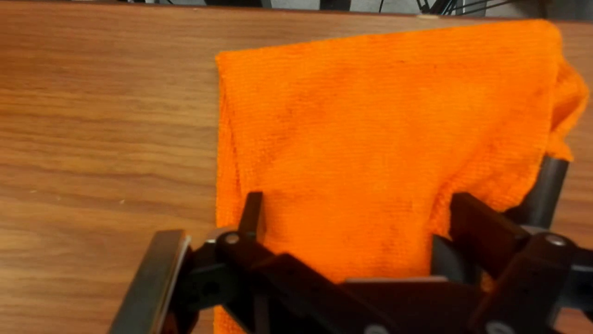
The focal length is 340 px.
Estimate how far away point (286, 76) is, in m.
0.166
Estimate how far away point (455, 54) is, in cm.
16.3
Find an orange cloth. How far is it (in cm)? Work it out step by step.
Pixel: (377, 122)
Opposite edges: (217, 172), (562, 139)
Size in pixels = √((562 - 217)² + (172 - 139)²) = 347 px
Physical size ≈ 16.2 cm
Distance = focal length × physical size / size in pixels = 340 × 16.2 / 347 = 15.9 cm
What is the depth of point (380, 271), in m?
0.163
